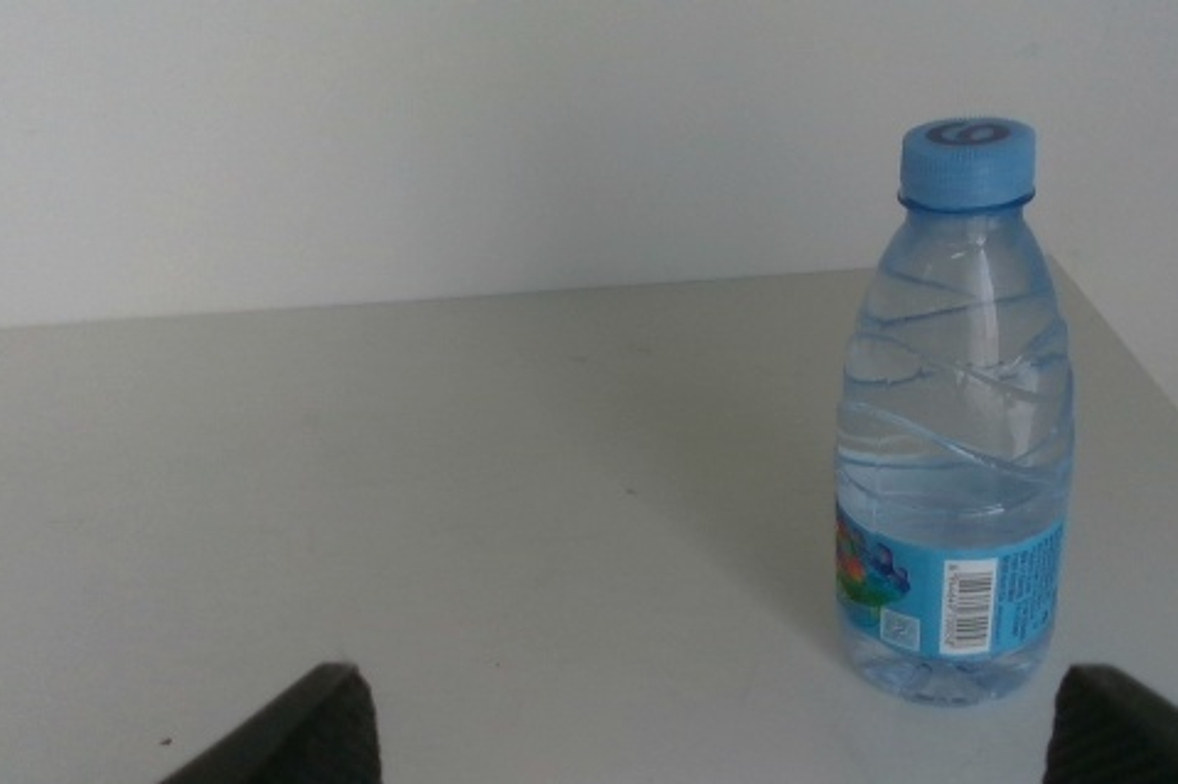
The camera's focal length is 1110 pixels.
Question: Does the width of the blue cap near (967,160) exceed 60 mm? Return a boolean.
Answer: False

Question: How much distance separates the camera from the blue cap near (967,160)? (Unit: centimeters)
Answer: 26.4

